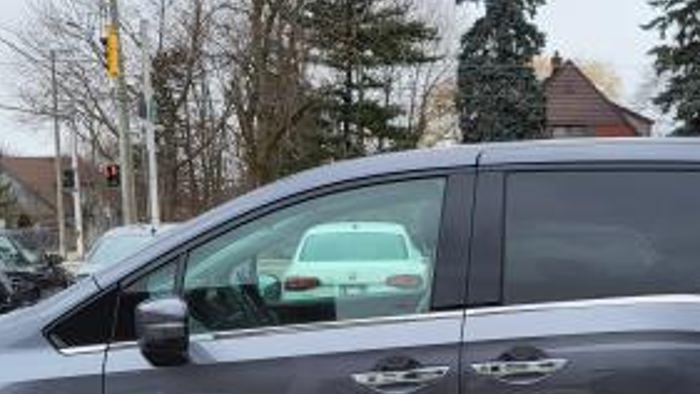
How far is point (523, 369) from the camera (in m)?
3.672
